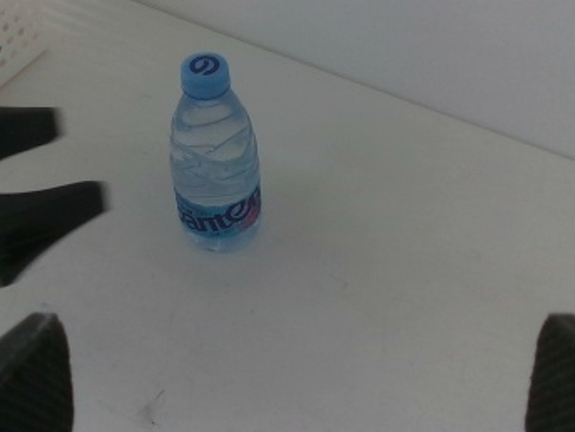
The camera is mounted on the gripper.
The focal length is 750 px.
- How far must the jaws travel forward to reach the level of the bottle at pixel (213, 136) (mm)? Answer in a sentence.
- Only counting the approach direction, the bottle at pixel (213, 136) is forward of the fingertip plane by 377 mm.
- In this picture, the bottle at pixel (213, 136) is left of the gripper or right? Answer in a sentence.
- To center on the bottle at pixel (213, 136), the arm must translate left.
